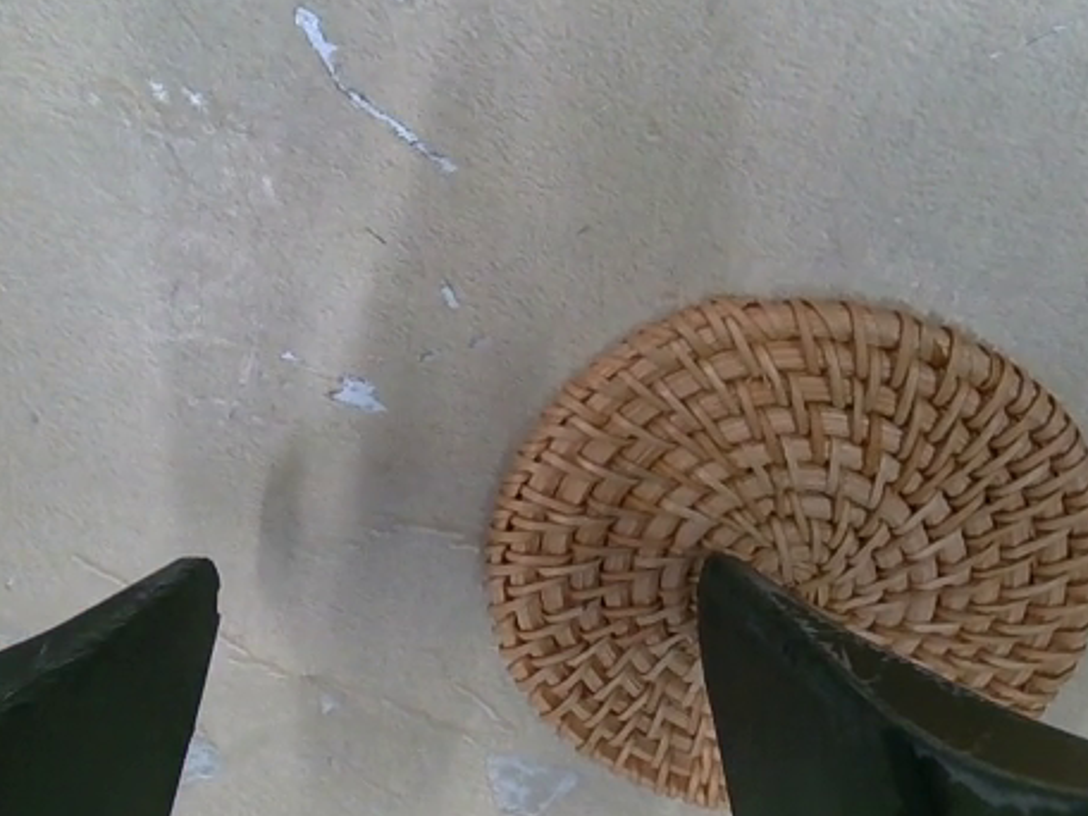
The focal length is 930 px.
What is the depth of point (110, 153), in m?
0.138
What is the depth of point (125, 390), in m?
0.154
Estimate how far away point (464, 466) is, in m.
0.153
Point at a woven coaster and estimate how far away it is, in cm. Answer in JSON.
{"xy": [852, 449], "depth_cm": 13.9}
